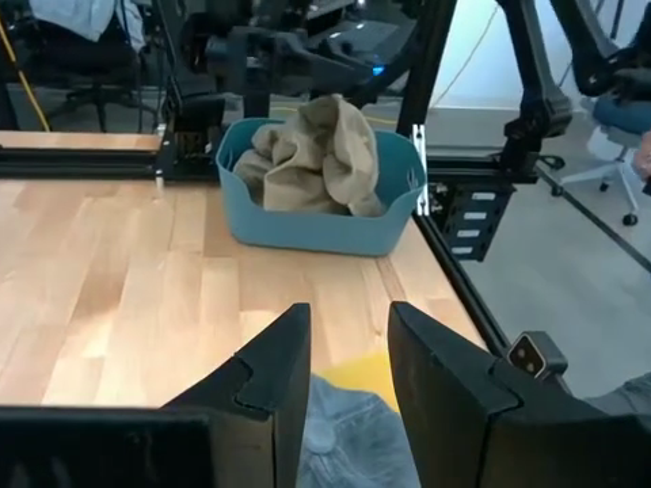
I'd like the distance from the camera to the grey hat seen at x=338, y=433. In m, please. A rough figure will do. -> 0.2
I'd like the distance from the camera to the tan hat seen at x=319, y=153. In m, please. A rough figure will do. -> 0.6
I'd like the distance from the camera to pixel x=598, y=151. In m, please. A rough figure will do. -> 3.0
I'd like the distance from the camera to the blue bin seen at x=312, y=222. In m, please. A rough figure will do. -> 0.6
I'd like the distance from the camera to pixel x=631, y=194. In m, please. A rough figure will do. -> 2.7
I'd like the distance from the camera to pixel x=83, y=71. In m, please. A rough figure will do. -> 2.8
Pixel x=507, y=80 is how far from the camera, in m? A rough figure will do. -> 3.3
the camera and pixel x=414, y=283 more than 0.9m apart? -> No
